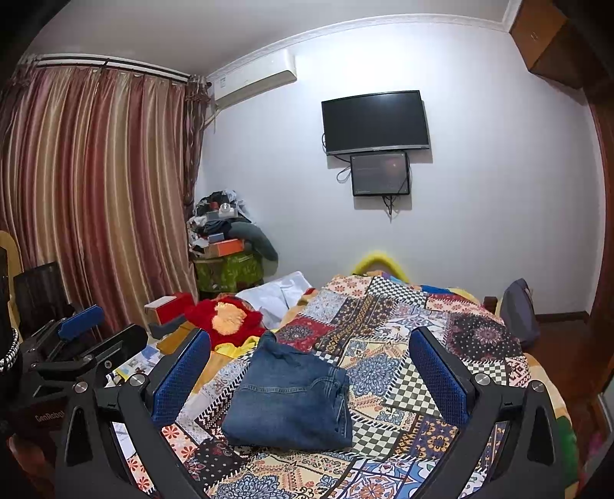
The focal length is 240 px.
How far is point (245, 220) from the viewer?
192.7 cm

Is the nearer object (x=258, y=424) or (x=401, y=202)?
(x=258, y=424)

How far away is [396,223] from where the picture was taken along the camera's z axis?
157.4 centimetres

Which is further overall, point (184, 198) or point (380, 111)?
point (184, 198)

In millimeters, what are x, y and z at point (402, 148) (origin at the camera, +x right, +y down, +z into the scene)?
(621, -740, 1372)

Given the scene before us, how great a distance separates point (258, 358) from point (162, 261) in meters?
1.539

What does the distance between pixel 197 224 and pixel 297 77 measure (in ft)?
5.106

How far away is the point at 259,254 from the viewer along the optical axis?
200.4cm

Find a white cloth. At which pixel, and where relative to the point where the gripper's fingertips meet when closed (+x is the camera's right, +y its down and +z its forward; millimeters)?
(276, 296), offset (-163, 147, 1002)

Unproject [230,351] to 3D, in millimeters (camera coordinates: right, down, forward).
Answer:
(-223, 258, 593)

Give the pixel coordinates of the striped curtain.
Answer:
(96, 192)

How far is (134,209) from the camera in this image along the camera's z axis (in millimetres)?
1430

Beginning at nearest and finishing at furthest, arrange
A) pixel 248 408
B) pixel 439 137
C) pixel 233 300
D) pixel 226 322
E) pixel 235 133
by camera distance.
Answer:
1. pixel 248 408
2. pixel 226 322
3. pixel 233 300
4. pixel 439 137
5. pixel 235 133

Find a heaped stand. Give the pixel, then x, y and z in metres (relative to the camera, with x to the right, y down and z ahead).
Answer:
(226, 246), at (-0.610, -0.090, 1.654)

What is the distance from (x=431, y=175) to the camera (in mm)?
1384

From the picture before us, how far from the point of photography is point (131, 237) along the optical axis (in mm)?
1372

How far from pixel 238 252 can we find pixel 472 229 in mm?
1758

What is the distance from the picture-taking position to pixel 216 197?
6.645 feet

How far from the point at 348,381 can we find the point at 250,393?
19.3cm

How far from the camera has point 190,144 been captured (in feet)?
6.218
